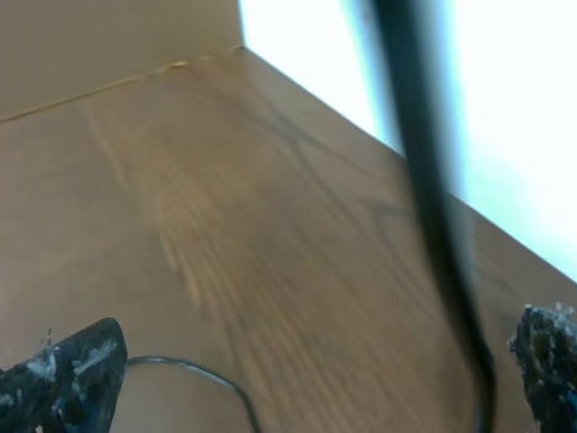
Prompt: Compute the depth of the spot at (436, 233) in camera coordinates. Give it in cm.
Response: Somewhere near 47.0 cm.

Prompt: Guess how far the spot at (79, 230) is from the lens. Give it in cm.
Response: Looks like 50.4 cm.

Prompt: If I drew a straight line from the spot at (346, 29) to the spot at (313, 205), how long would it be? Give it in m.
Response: roughly 0.256 m

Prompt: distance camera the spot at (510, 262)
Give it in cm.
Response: Approximately 43.6 cm.

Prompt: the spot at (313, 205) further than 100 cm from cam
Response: no

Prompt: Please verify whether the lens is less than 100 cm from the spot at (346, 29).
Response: yes

